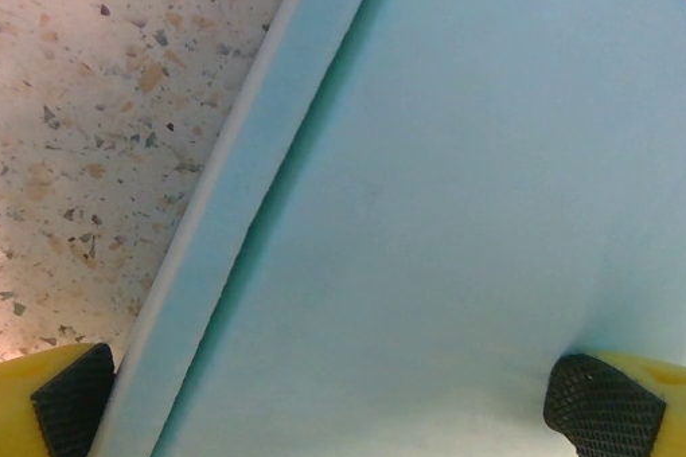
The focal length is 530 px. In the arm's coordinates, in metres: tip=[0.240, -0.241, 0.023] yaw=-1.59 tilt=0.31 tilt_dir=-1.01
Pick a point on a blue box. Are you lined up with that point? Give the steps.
Blue box: pixel (483, 194)
Spot straight below the gripper: (341, 373)
Gap right in the picture ≈ 0.023 m
Gap up in the picture ≈ 0.032 m
Picture right, in the arm's axes = (cos(yaw), sin(yaw)) = (cos(-1.59), sin(-1.59)) = (-0.019, -1.000)
Picture up, in the arm's axes = (-sin(yaw), cos(yaw)) = (1.000, -0.019)
Move = gap right × picture right + gap up × picture up = 0.023 × (-0.019, -1.000) + 0.032 × (1.000, -0.019) = (0.032, -0.024) m
Target = tip + move = (0.240, -0.241) + (0.032, -0.024) = (0.272, -0.265) m
Distance to move = √(0.032² + (-0.024)²) = 0.040 m
Lined up (within 0.02 m)? 0.040 ≥ 0.02, so no
